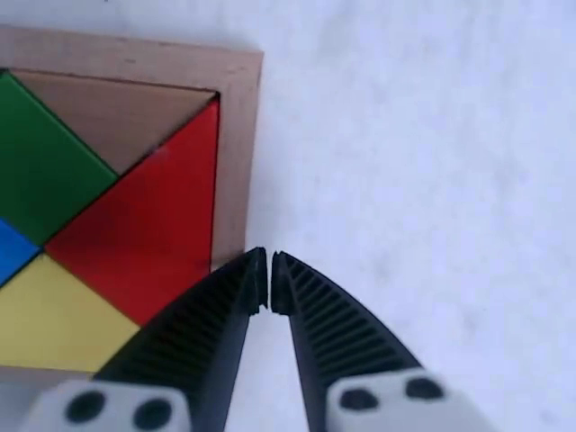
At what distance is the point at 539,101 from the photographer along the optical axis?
0.135 meters

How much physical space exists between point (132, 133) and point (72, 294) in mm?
67

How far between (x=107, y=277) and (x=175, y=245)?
0.030 meters

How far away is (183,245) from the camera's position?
0.471 ft

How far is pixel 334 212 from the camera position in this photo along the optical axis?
153 millimetres

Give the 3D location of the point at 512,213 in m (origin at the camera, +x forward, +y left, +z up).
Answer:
(0.149, -0.083, -0.001)

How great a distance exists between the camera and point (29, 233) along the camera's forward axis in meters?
0.144

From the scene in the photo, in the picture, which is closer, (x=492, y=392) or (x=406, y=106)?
(x=406, y=106)

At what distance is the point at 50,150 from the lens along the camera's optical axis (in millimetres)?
133

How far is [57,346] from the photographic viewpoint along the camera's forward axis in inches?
6.38

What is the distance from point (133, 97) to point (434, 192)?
0.350 feet

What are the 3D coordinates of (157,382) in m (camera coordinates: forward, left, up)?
(0.084, 0.025, -0.035)

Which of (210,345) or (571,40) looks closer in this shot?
(210,345)

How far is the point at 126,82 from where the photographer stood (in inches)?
4.90

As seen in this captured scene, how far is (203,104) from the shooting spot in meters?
0.125

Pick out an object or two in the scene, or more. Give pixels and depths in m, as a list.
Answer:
- bare wooden triangle (127,112): 0.128 m

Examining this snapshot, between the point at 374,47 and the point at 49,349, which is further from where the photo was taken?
the point at 49,349
